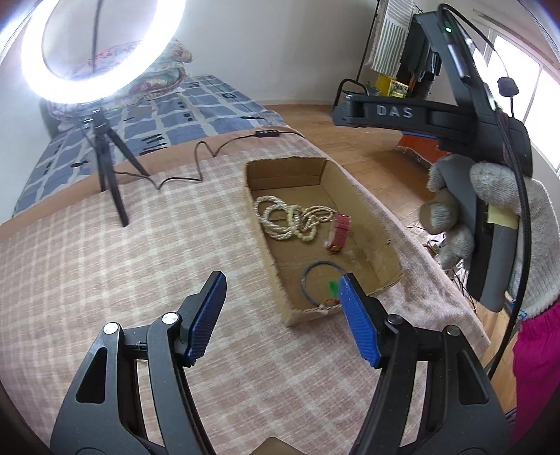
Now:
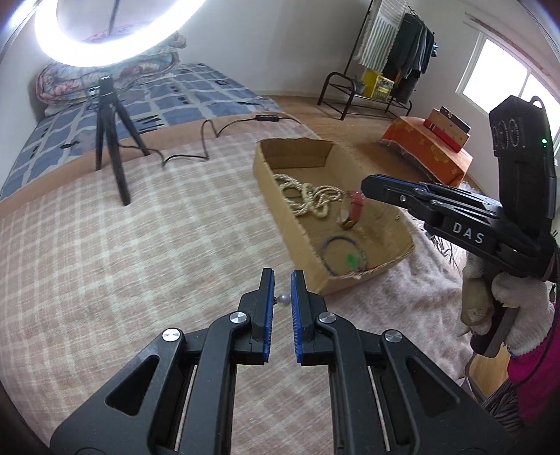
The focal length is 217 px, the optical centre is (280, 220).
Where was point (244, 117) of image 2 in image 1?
[243, 134]
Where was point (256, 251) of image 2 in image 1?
[235, 276]
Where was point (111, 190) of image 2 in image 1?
[112, 211]
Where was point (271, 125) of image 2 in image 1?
[269, 142]
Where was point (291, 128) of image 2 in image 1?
[291, 144]
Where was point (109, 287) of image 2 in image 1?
[105, 302]
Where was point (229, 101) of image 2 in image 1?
[233, 116]
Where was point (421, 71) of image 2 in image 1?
[434, 73]
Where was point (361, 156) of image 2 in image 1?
[375, 165]
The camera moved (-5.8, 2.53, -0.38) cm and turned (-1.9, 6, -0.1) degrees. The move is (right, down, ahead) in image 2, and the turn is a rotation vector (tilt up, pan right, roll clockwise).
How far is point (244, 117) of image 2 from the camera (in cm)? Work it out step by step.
Same point in image 1: (243, 134)
Lens distortion: too large to triangulate
Depth by eye ≈ 52.8 cm
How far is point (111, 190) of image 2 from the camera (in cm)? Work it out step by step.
Same point in image 1: (112, 211)
Lens distortion: too large to triangulate
Depth by eye ≈ 27.9 cm
